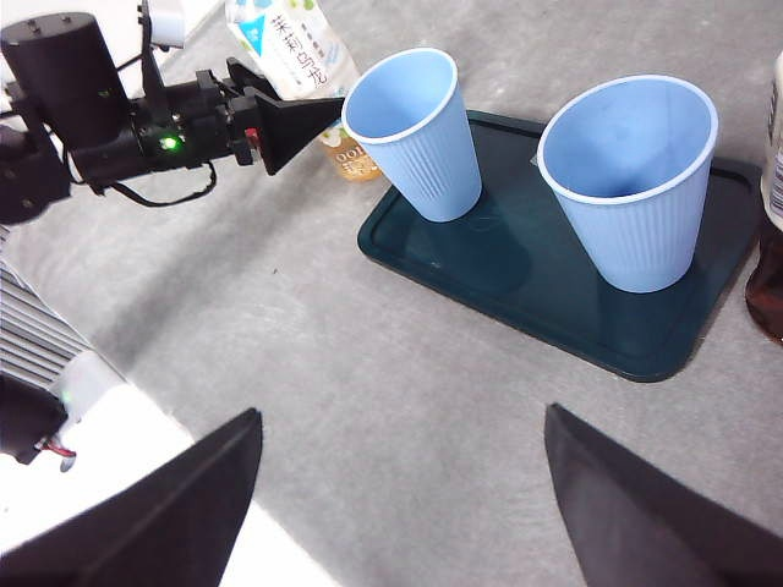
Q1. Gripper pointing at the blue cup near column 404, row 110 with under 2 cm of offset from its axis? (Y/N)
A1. N.

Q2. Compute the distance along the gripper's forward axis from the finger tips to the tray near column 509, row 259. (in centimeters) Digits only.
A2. 27.5

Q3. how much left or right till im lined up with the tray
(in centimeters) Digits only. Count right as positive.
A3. 7.8

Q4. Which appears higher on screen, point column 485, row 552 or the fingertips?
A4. The fingertips.

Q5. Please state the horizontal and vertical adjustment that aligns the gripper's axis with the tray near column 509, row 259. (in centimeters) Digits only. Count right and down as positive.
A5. 7.8, 5.0

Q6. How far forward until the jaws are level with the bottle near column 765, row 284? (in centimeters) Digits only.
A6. 15.2

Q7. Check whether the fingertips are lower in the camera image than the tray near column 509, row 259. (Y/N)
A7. Y.

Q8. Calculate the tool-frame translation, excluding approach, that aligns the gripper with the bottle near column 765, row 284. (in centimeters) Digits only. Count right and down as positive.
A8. 17.9, 2.3

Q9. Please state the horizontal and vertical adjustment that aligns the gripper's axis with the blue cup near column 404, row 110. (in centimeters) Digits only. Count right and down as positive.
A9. 0.2, -4.9

